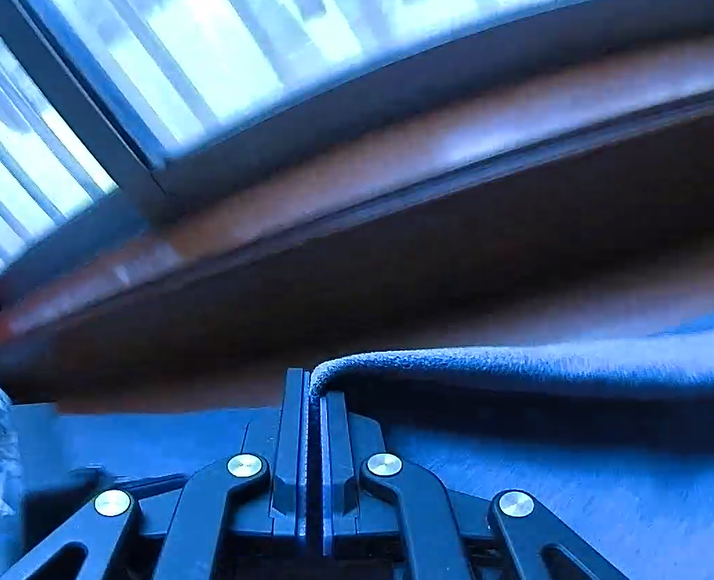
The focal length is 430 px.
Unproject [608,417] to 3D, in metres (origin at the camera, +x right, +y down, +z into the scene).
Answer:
(0.074, 0.037, 0.104)

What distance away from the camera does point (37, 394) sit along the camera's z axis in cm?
46.8

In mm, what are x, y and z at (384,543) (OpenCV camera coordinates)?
(6, 45, 66)

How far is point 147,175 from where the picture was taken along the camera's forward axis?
334 mm

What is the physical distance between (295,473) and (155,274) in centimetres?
28.1

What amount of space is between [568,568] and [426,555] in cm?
2.5

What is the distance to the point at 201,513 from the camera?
62 mm

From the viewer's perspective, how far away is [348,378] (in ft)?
0.369

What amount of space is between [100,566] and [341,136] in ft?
1.028

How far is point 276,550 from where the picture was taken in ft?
0.218

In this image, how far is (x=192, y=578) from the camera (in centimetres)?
4.8

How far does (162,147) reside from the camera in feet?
1.119

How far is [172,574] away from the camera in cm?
4.8

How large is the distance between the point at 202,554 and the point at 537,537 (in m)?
0.054

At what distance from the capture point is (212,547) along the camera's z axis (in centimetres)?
5.5

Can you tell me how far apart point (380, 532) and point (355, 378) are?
50 mm

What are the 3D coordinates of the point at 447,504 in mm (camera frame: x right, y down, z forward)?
(17, 38, 68)
